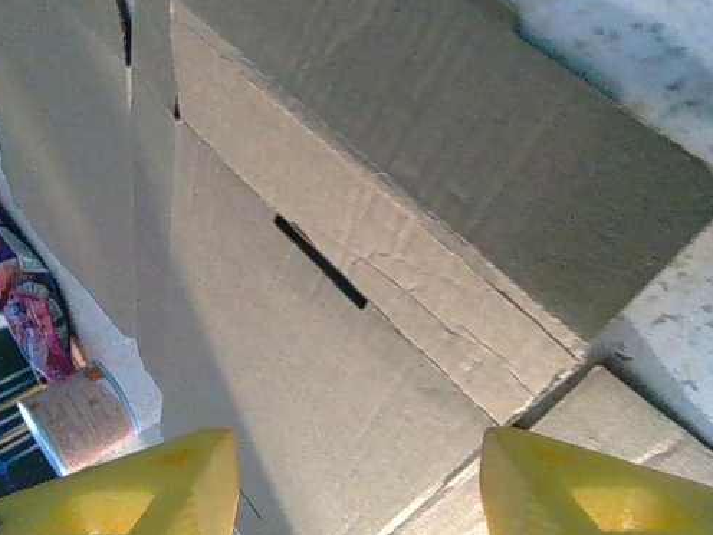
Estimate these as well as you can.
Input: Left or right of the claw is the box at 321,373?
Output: The box at 321,373? left.
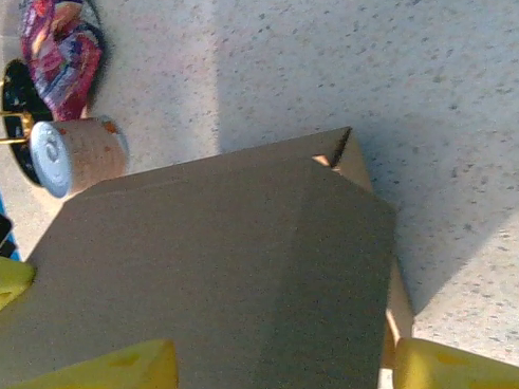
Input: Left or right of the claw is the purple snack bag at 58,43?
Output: The purple snack bag at 58,43? left.
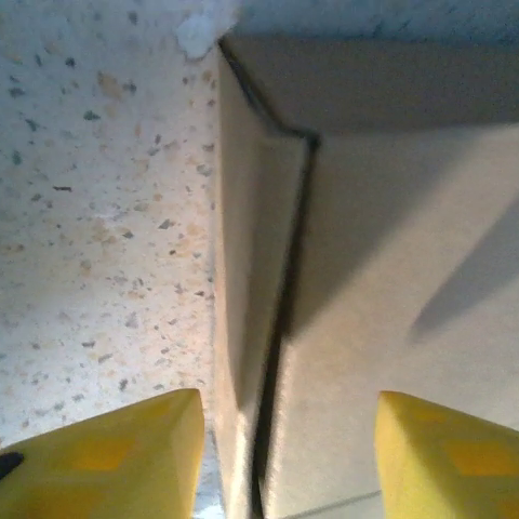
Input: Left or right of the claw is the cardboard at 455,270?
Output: The cardboard at 455,270? right.
